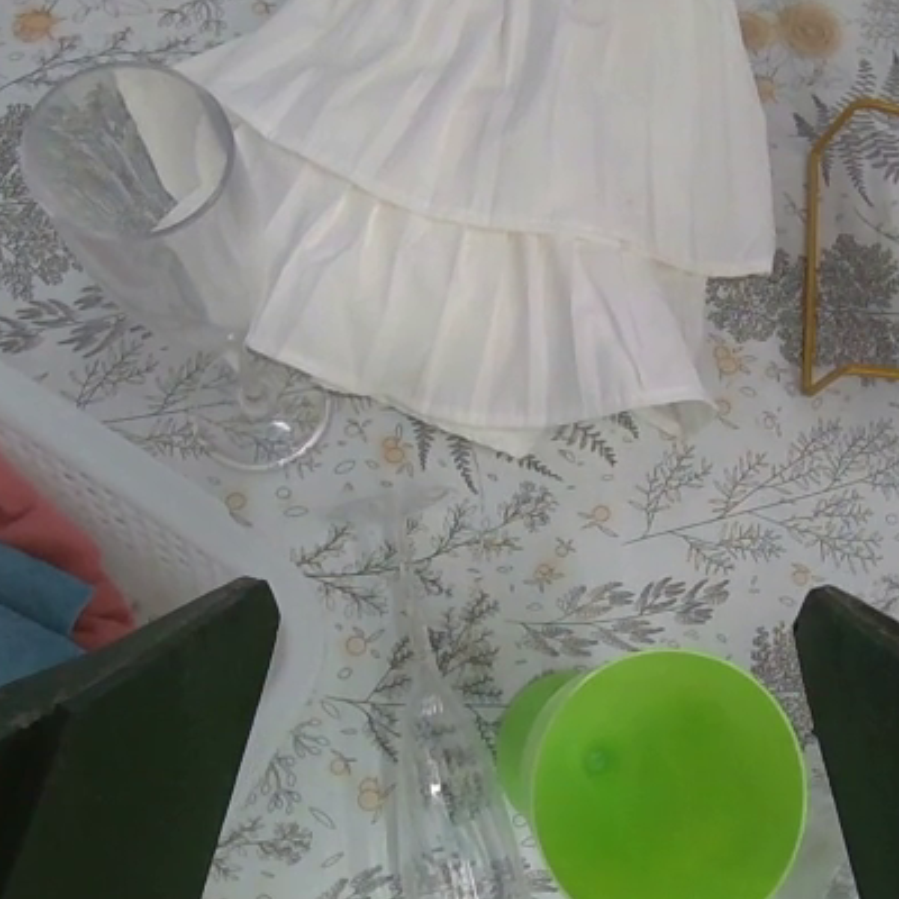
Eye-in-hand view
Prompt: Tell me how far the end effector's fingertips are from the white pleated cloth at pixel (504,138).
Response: The Euclidean distance from the gripper fingertips to the white pleated cloth is 33.2 centimetres.

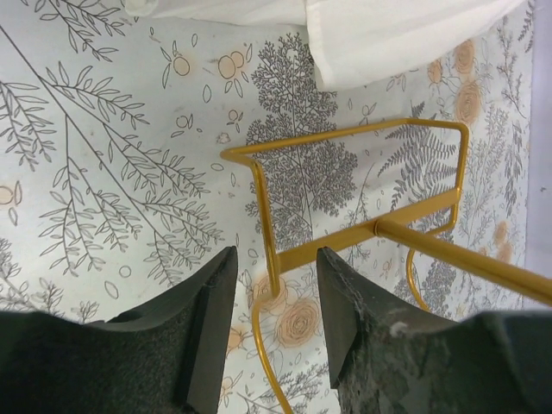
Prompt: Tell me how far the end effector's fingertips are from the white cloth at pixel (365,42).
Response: The Euclidean distance from the gripper fingertips to the white cloth at pixel (365,42) is 13.1 centimetres.

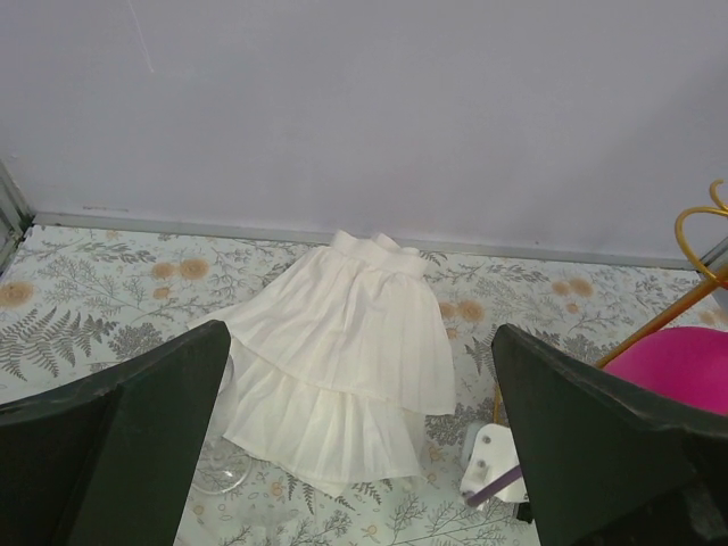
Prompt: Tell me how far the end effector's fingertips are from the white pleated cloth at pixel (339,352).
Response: The Euclidean distance from the gripper fingertips to the white pleated cloth is 37.8 centimetres.

